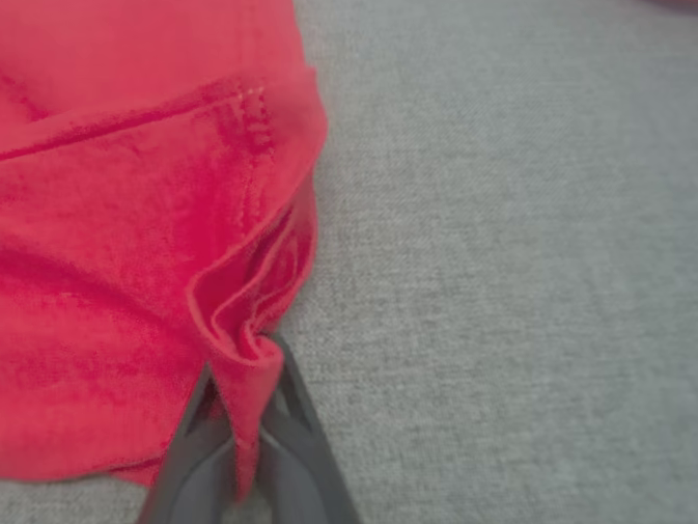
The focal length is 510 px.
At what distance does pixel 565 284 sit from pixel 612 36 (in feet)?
0.285

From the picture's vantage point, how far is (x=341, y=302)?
101 millimetres

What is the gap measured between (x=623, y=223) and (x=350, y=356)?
65 millimetres

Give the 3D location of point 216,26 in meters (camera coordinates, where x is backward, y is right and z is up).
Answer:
(-0.145, -0.037, 0.066)

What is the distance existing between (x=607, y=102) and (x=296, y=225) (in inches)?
3.39

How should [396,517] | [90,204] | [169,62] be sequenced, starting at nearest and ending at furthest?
[396,517], [90,204], [169,62]

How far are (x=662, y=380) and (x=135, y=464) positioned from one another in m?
0.093

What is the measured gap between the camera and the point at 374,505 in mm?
82

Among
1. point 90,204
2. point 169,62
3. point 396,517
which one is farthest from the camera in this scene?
point 169,62

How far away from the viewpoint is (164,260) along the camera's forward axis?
0.098 metres

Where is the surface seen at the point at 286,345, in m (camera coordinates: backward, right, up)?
(-0.091, -0.011, -0.015)

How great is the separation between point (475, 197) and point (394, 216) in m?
0.018

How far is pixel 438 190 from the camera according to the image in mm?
119

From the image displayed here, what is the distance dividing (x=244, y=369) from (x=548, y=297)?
6.1 centimetres

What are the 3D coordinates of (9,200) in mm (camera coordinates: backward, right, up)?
(-100, -73, 14)

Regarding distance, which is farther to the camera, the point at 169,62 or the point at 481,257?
the point at 169,62

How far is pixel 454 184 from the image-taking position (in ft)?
0.396

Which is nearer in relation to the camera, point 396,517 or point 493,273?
point 396,517

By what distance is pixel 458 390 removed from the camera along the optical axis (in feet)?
0.308

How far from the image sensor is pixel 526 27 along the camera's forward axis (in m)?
0.159

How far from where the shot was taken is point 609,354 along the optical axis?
0.101m

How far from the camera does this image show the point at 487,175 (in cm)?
12.3

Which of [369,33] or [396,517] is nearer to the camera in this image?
[396,517]
